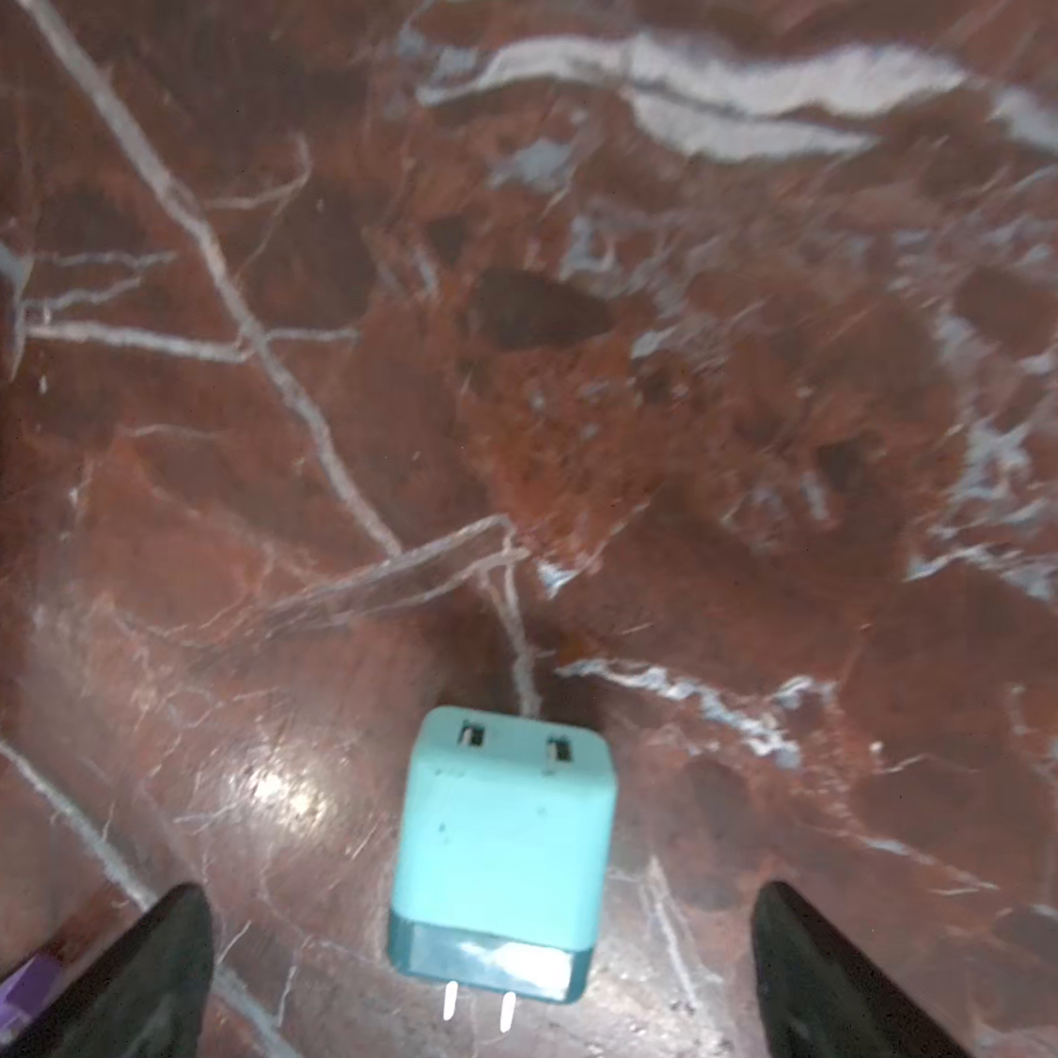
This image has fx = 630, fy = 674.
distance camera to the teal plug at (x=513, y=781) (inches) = 4.7
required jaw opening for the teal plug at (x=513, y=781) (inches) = 1.5
